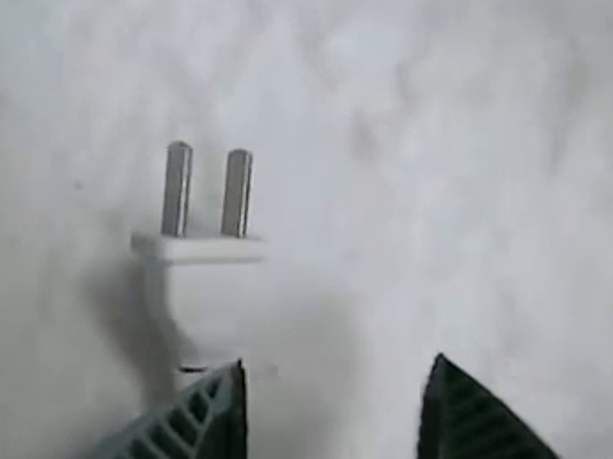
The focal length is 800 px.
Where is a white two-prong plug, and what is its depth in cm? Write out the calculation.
Position in the image: (204, 282)
Edge pixels: (143, 268), (264, 250)
Size in pixels = sqrt((264 - 143)^2 + (268 - 250)^2) = 122 px
Actual size ≈ 2.0 cm
Depth = focal length * actual size / size in pixels = 800 * 2.0 / 122 = 13.1 cm
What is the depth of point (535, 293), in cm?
13.5
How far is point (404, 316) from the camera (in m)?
0.135
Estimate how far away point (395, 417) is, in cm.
13.2
